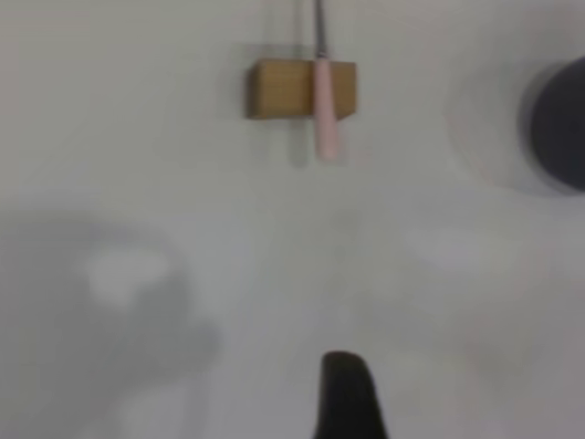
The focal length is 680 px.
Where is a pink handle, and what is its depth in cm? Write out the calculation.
Position in the image: (325, 116)
Opposite edges: (321, 57), (328, 160)
Apparent size = sqrt((328 - 321)^2 + (160 - 57)^2) = 103 px
Physical size: about 6.2 cm
Distance = focal length * physical size / apparent size = 680 * 6.2 / 103 = 40.9 cm
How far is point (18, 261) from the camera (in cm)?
39.0
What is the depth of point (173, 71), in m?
0.417
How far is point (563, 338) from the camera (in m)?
0.464
